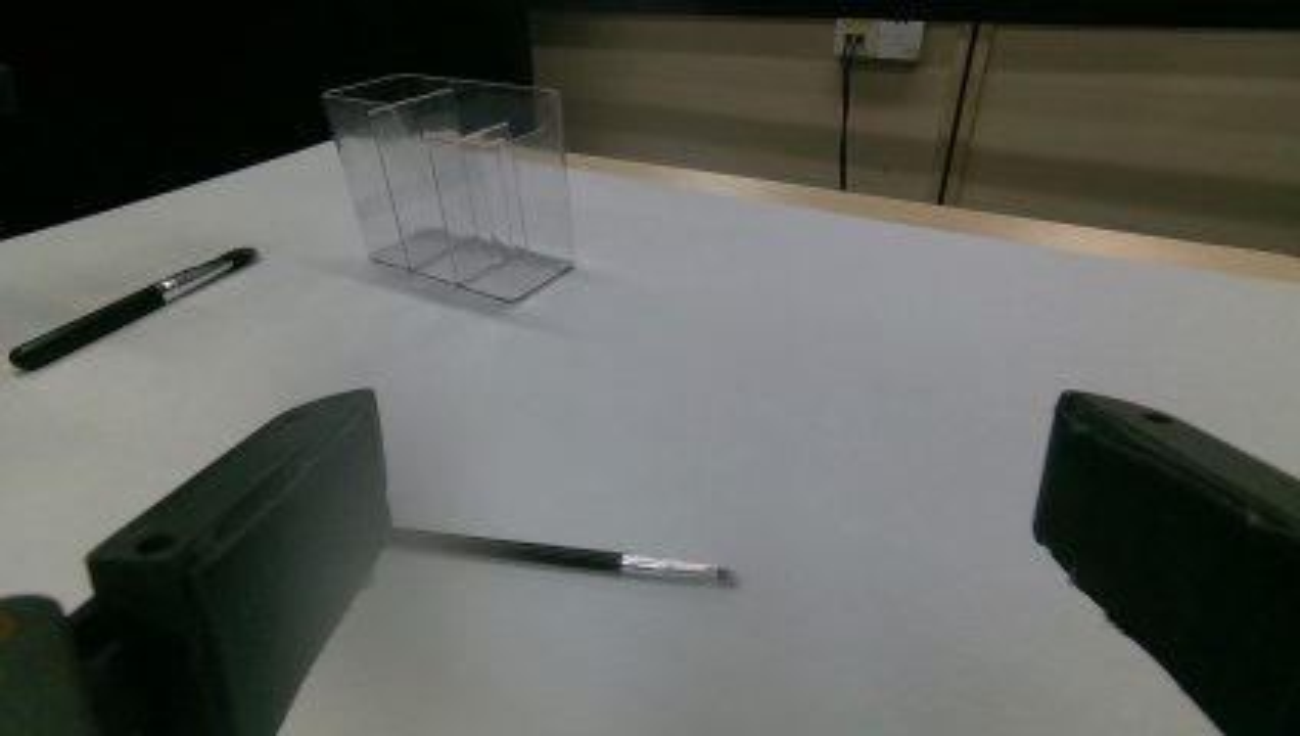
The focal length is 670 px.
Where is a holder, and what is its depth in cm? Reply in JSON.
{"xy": [449, 145], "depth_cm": 32.5}
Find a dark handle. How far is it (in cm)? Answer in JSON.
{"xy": [84, 329], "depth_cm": 34.2}
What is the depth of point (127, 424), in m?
0.286
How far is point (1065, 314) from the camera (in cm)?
33.2
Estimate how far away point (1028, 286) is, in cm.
35.7
